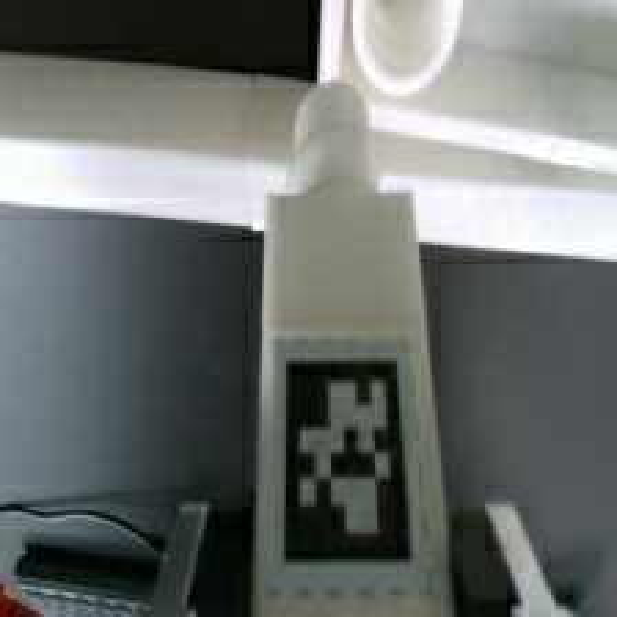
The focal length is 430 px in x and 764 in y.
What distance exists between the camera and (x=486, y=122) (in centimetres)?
15.9

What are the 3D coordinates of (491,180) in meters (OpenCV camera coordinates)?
(0.068, -0.026, 0.165)

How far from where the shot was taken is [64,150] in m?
0.167

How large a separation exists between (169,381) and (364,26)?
207 mm

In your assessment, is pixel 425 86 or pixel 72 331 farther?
pixel 72 331

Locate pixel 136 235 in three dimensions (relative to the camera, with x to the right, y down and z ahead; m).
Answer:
(-0.094, -0.020, 0.233)

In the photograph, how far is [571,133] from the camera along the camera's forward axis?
158 millimetres

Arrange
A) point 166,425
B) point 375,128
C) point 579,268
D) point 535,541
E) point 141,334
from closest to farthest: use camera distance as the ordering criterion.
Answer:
point 375,128 → point 579,268 → point 141,334 → point 166,425 → point 535,541

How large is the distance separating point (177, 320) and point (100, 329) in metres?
0.051

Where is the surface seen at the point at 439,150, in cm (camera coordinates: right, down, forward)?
(4.8, -3.3, 16.6)

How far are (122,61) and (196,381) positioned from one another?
140 mm

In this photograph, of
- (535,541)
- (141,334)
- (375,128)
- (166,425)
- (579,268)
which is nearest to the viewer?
(375,128)

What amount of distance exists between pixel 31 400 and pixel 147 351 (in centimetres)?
10.5

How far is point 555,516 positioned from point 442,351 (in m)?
0.170

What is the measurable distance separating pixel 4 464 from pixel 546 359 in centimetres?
41.4

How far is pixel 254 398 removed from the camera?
0.978ft

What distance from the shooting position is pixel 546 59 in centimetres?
17.2

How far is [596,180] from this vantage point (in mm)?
163

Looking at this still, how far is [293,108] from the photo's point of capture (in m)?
0.174

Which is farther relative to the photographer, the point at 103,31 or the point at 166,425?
the point at 166,425

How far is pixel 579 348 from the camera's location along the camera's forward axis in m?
0.255

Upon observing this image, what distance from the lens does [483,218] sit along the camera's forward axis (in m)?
0.172

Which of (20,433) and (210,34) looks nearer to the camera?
(210,34)
